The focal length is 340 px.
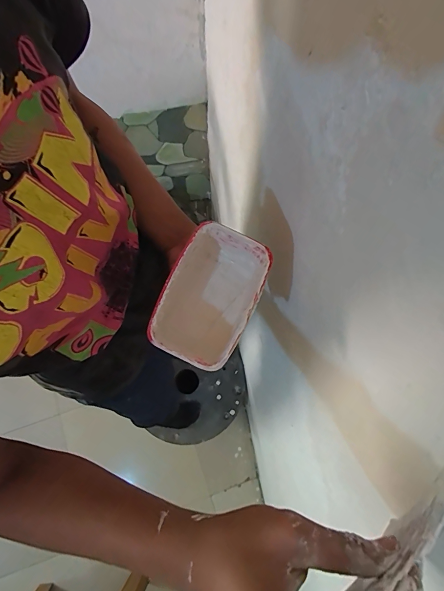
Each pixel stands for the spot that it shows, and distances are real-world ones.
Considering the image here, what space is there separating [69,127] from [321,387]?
0.388m

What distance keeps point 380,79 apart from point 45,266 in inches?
10.79

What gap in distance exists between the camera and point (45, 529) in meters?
0.313

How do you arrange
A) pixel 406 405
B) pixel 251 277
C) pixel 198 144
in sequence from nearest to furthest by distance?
pixel 406 405 → pixel 251 277 → pixel 198 144

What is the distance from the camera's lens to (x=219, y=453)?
1.731 m

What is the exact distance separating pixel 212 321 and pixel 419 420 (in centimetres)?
26.6

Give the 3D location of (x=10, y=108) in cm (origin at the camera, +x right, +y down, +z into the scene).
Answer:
(-13.9, -12.3, 22.5)

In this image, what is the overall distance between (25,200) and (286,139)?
10.97 inches

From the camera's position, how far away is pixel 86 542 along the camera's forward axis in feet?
0.950

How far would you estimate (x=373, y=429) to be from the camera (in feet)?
0.999

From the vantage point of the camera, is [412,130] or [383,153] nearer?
[412,130]

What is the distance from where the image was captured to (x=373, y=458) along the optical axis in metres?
0.317

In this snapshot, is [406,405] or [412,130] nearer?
[412,130]

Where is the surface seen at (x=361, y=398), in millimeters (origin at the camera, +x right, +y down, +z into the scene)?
(129, 96, 317)

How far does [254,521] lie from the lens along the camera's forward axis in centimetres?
22.2

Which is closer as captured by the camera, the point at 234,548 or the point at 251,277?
the point at 234,548

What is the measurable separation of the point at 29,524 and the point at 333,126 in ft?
1.459

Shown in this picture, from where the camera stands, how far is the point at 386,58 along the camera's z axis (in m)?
0.197

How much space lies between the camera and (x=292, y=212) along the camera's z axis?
1.375ft

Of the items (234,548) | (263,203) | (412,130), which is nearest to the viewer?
(412,130)

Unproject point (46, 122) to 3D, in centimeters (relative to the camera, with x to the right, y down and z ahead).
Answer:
(-13.0, -12.9, 25.5)

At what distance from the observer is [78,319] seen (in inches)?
15.24

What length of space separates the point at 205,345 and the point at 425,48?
1.136ft
